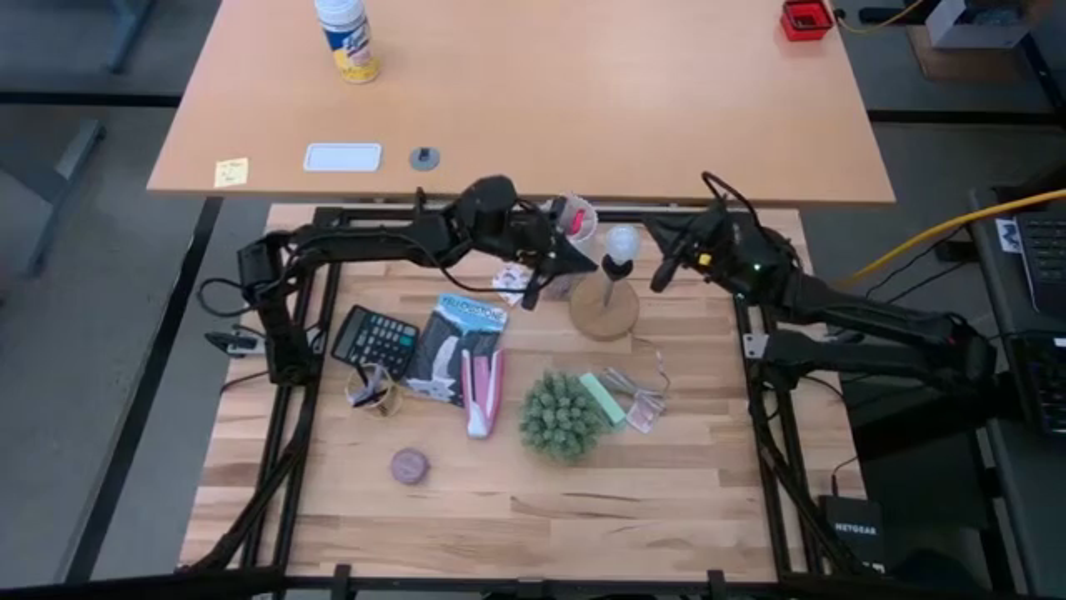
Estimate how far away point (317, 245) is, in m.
0.694
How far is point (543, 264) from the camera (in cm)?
80.5
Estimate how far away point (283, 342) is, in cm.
87.9
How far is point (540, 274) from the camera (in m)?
0.819
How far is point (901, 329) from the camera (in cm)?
71.5
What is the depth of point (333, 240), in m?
0.712
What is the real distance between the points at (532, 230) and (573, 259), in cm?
10.8
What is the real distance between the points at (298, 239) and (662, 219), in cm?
54.1
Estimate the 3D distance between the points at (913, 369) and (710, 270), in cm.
32.1
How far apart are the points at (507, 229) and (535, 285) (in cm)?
9.8
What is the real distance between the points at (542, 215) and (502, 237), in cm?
7.7
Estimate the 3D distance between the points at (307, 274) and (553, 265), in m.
0.346
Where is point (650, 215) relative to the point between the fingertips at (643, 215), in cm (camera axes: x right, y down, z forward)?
0.9, 0.1, -0.9
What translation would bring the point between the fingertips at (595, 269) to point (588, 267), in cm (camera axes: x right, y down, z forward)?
-1.1, -0.2, -0.8
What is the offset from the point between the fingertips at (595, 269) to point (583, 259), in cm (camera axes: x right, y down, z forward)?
-1.9, -1.5, -0.8
